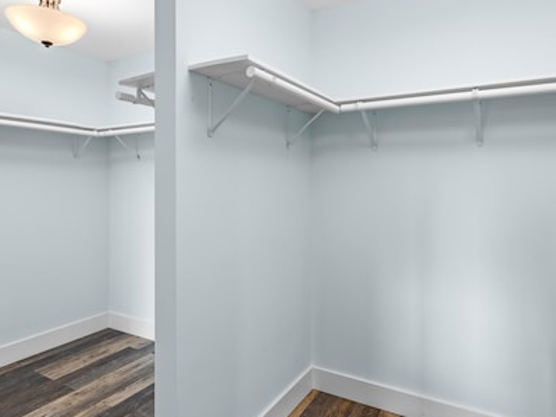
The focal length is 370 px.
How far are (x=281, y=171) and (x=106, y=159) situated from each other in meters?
2.13

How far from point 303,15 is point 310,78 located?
0.38m

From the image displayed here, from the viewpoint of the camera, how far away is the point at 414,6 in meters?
2.03

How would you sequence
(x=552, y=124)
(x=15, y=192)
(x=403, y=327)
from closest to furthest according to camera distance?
(x=552, y=124) < (x=403, y=327) < (x=15, y=192)

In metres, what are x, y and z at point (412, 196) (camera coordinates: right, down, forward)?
(0.76, -0.07, 2.07)

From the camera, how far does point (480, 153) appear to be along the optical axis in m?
1.89

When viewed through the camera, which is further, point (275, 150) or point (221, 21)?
point (275, 150)

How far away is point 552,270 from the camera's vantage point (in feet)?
5.80

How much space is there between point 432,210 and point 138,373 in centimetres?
227

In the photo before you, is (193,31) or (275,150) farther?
(275,150)

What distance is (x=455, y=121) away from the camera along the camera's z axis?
1933mm

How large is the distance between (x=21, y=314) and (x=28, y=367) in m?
0.39

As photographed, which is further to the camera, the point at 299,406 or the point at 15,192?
the point at 15,192

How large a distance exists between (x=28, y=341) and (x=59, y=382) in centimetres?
59

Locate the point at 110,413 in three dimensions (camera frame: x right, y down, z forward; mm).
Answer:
(-972, 1186, 2220)

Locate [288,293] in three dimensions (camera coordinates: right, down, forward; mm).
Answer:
(64, 493, 2177)

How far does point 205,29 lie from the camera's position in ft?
4.97

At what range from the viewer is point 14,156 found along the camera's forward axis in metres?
2.78

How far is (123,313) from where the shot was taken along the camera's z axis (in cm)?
342

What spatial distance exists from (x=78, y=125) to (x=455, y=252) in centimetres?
275

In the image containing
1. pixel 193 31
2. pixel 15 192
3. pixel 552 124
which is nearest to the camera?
pixel 193 31

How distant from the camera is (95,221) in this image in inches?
133

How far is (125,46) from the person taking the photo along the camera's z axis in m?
3.03
